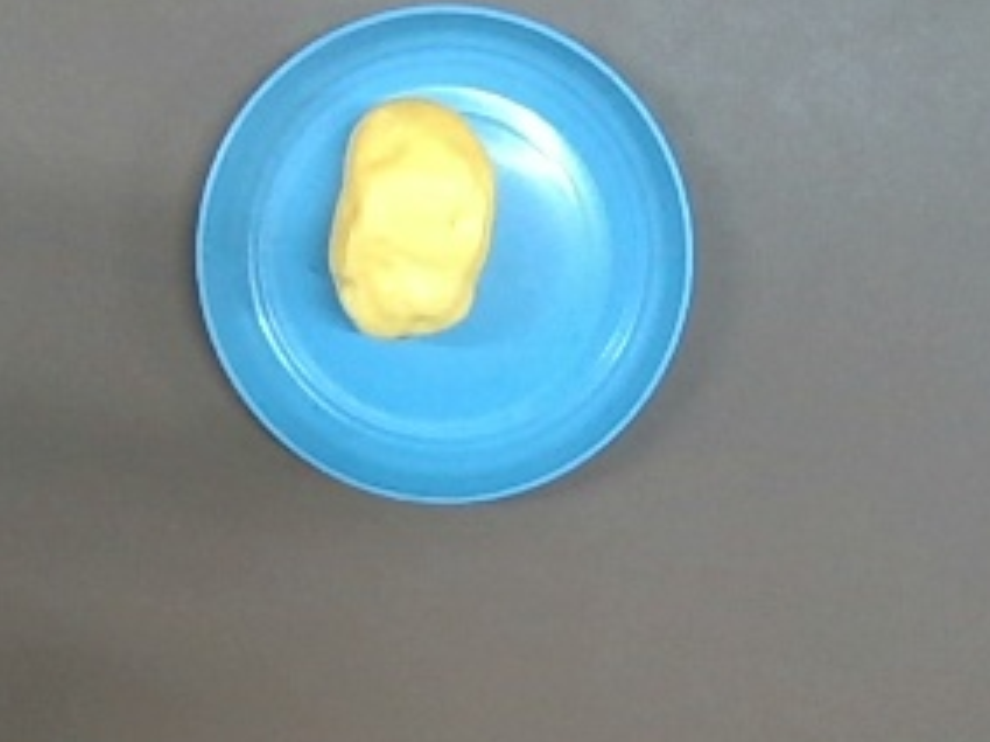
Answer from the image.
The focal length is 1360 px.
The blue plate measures 198 mm across.
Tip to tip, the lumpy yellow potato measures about 91 mm.
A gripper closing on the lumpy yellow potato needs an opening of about 60 mm.
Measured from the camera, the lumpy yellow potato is 512 mm away.
